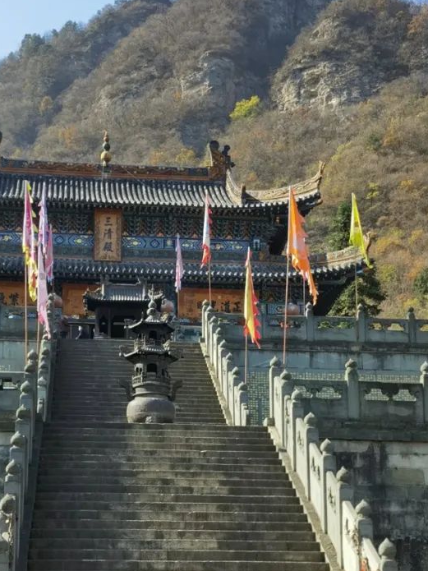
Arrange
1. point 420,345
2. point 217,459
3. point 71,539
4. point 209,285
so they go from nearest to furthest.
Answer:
point 71,539
point 217,459
point 420,345
point 209,285

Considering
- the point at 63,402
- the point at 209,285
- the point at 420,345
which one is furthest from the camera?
the point at 209,285

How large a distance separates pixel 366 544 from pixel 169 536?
3273mm

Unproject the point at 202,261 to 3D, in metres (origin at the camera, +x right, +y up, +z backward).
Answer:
(-0.46, 0.92, -40.44)

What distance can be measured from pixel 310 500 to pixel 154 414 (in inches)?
200

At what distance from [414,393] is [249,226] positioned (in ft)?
82.0

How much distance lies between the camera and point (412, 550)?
16.8 meters

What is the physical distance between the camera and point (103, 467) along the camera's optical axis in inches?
649

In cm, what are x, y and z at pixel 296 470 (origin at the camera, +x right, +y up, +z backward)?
(136, -303, -1639)

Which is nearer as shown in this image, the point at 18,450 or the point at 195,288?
the point at 18,450

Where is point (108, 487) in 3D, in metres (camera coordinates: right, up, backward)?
(-1.68, -3.20, -15.79)

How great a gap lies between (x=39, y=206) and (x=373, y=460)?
24.4 meters

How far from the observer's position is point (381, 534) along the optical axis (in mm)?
16929

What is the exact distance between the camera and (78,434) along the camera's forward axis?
18.0 metres

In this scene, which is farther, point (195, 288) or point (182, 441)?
point (195, 288)

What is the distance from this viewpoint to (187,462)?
16822 mm

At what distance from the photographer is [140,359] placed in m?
20.3

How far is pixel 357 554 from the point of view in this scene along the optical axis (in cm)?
1278

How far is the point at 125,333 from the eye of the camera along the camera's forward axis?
3632 centimetres

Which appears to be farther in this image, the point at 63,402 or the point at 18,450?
the point at 63,402

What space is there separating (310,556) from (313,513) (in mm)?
1012

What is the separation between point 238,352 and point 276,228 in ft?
54.6

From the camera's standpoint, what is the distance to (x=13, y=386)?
1973 centimetres
